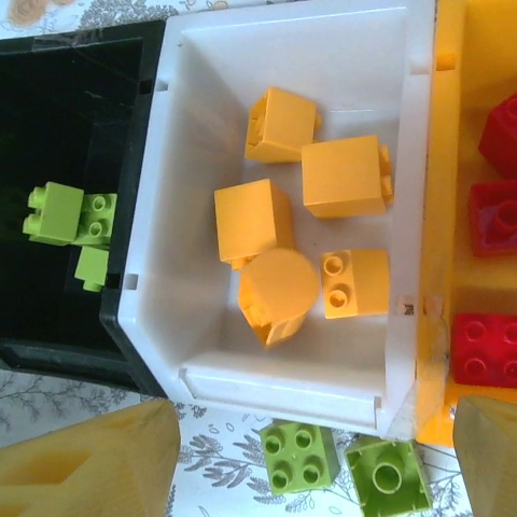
Measured from the gripper's fingertips, which is closer: the white container seen at (x=287, y=377) or the black container seen at (x=28, y=129)?
the white container
Compared with the gripper, is the orange-yellow container seen at (x=448, y=162) farther left? Write 1 for yes and 0 for no.
0
Quick one: down or up in the image to get the gripper lined up with the orange-yellow container seen at (x=448, y=162)?
up
To get to the orange-yellow container seen at (x=448, y=162), which way along the depth axis does the black container seen at (x=28, y=129) move, closer to the camera or farther from it?
closer
